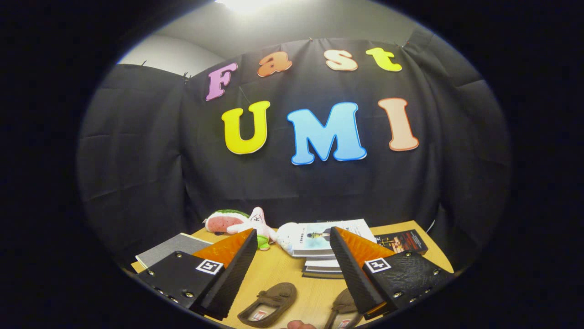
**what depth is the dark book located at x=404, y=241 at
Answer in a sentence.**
It's about 15.3 in away.

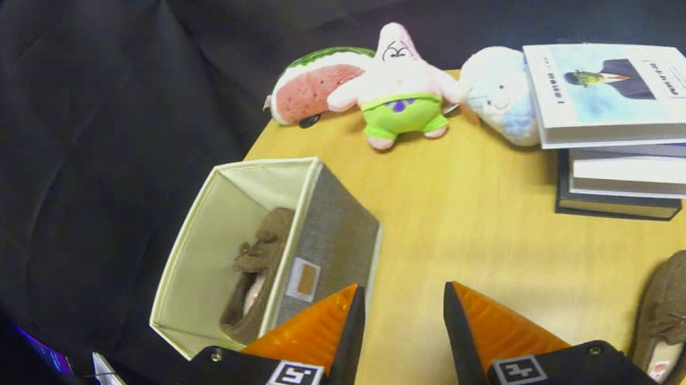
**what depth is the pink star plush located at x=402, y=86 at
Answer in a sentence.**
It's about 16.8 in away.

